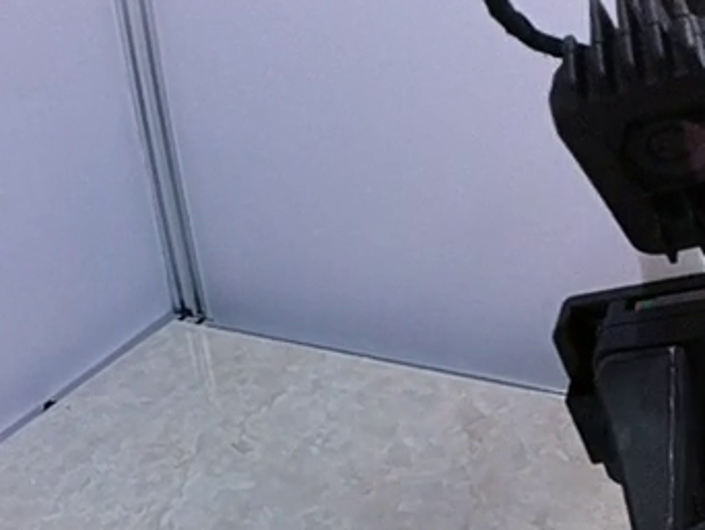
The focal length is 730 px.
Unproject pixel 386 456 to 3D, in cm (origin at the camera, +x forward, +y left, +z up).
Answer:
(59.5, -2.9, -16.0)

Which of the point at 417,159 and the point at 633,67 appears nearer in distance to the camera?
the point at 633,67

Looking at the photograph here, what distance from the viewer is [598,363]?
0.163 meters

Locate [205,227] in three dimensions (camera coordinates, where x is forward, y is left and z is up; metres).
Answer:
(0.894, 0.182, 0.047)

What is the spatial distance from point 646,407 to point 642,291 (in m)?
0.038

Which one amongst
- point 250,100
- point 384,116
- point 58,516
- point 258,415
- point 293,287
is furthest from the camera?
point 293,287

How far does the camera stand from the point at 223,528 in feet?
1.731

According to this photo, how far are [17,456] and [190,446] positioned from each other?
178mm

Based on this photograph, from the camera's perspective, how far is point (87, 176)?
781 mm

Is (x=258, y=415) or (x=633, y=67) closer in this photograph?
(x=633, y=67)

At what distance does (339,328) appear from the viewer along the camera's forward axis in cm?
85.4

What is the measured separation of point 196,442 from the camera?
0.637 metres

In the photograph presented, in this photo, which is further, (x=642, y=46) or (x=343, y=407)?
(x=343, y=407)

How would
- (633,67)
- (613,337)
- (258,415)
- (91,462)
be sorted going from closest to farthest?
1. (633,67)
2. (613,337)
3. (91,462)
4. (258,415)

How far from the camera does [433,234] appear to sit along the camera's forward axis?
2.447 feet

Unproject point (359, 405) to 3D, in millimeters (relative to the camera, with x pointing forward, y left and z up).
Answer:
(671, -7, -130)

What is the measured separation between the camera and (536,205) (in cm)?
68.1

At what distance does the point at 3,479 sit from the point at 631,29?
2.153 feet

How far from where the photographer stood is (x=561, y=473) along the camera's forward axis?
55.2 centimetres

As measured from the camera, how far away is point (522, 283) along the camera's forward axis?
717 millimetres

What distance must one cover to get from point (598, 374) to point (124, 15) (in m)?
0.776

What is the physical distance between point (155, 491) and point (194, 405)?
0.132 meters

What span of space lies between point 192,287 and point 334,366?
0.281m
